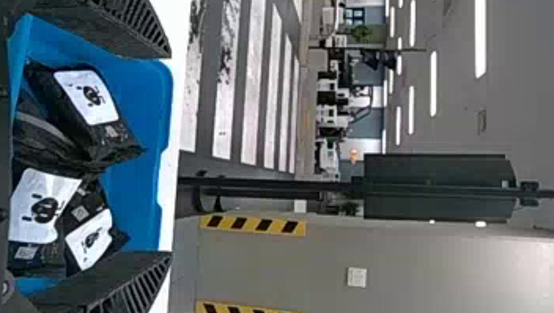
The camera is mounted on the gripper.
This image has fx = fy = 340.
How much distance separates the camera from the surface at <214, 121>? Its depth is about 280.3 centimeters.
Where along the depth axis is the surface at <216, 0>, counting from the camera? Somewhere near 271.4 centimeters.
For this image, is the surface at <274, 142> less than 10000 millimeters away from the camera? Yes.
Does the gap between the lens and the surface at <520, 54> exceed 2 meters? Yes.
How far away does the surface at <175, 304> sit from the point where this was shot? Approximately 225.4 centimeters.
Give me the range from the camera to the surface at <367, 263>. Close to 230.9 centimeters.
